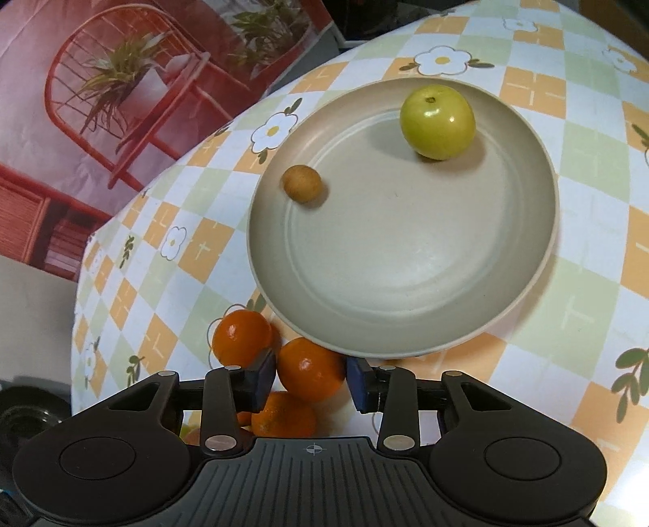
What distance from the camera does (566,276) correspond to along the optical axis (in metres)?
0.120

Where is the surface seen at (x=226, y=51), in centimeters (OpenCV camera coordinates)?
(-24.7, -67.7, 66.5)

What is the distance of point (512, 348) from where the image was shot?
0.129 metres

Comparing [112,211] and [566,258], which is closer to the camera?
[566,258]

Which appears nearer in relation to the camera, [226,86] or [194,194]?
[194,194]

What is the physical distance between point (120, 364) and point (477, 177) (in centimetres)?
39.0

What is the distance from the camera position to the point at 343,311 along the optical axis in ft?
0.576

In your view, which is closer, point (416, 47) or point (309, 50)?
point (416, 47)

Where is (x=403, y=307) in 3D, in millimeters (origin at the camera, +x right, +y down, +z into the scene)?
(51, 13, 161)

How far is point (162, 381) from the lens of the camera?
82mm

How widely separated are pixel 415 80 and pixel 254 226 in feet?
0.531

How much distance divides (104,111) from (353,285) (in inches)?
29.99

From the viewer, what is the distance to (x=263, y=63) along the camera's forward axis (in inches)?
30.21

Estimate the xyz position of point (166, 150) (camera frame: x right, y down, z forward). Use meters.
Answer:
(-0.396, -0.366, 0.707)

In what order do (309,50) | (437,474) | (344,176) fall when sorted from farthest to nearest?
(309,50) > (344,176) > (437,474)

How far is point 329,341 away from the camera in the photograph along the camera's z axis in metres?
0.142

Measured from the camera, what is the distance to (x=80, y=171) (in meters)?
0.549

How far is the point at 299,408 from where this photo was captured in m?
0.151

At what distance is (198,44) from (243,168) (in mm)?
681

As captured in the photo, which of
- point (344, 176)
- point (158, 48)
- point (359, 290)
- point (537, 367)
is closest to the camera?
point (537, 367)

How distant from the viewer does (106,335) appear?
332 mm

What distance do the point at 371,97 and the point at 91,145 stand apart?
70.8 centimetres

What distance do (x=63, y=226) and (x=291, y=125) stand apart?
676 mm
